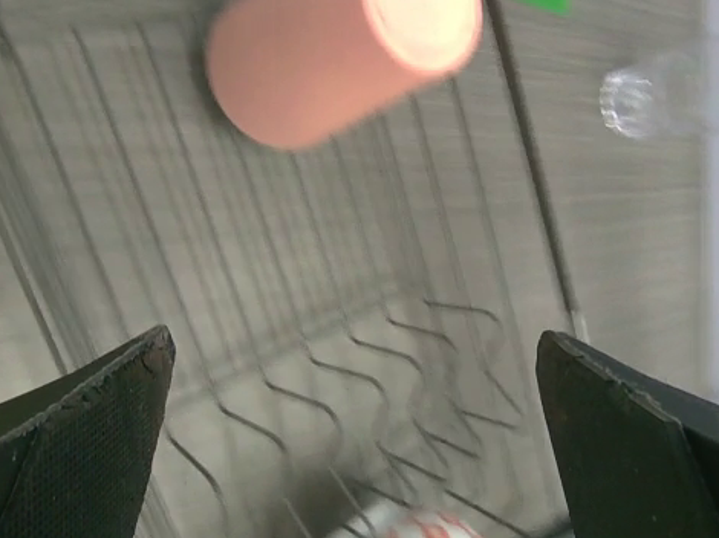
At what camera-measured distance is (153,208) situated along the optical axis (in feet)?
1.06

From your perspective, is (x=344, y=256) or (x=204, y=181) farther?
(x=344, y=256)

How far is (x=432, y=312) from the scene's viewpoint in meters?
0.44

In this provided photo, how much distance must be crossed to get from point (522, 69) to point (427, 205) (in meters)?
0.15

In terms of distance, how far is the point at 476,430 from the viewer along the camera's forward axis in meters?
0.47

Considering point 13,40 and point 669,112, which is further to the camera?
point 669,112

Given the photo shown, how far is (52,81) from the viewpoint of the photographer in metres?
0.30

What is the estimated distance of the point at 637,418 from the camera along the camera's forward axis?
95 mm

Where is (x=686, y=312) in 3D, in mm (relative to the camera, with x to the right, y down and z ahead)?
(359, 48, 647)

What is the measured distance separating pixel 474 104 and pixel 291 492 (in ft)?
1.01

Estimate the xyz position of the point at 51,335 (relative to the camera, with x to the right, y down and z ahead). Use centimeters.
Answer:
(-15.2, 3.3, 29.8)

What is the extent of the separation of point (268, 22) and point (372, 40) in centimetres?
6.5

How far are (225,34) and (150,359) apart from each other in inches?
8.45

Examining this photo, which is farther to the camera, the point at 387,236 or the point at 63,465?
the point at 387,236

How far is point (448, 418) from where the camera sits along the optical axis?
1.474 ft

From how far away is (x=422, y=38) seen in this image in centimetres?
23.1

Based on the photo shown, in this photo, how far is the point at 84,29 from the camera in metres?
0.30
